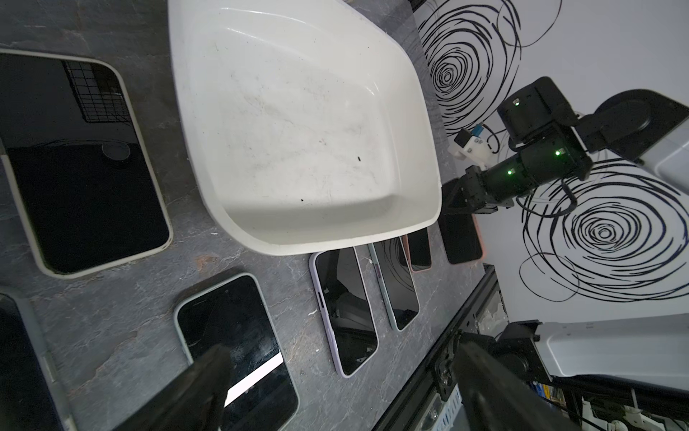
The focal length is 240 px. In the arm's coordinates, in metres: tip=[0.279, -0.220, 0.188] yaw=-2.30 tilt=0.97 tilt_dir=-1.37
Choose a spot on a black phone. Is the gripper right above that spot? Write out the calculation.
Black phone: at (73, 151)
Where the gripper would land: (219, 316)
Offset right in the picture ≈ -0.113 m
Offset up in the picture ≈ 0.114 m
Picture right, in the arm's axes = (cos(yaw), sin(yaw)) = (cos(-2.30), sin(-2.30)) = (-0.666, -0.746)
Picture up, in the arm's axes = (-sin(yaw), cos(yaw)) = (0.746, -0.666)
Move = offset right * picture right + offset up * picture up = -0.113 * (-0.666, -0.746) + 0.114 * (0.746, -0.666) = (0.160, 0.008) m
Target = tip + move = (0.279, -0.220) + (0.160, 0.008) = (0.439, -0.212) m
Length of the move = sqrt(0.160^2 + 0.008^2) = 0.160 m
Lined up (within 0.02 m)? 0.160 >= 0.02, so no
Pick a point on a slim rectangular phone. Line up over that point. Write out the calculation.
Slim rectangular phone: at (391, 265)
Where the gripper would land: (219, 316)
Offset right in the picture ≈ 0.250 m
Offset up in the picture ≈ 0.053 m
Picture right, in the arm's axes = (cos(yaw), sin(yaw)) = (cos(-2.30), sin(-2.30)) = (-0.666, -0.746)
Picture up, in the arm's axes = (-sin(yaw), cos(yaw)) = (0.746, -0.666)
Move = offset right * picture right + offset up * picture up = 0.250 * (-0.666, -0.746) + 0.053 * (0.746, -0.666) = (-0.127, -0.222) m
Target = tip + move = (0.279, -0.220) + (-0.127, -0.222) = (0.152, -0.442) m
Length of the move = sqrt((-0.127)^2 + (-0.222)^2) = 0.256 m
Lined up to begin with (within 0.02 m)? 0.256 >= 0.02, so no
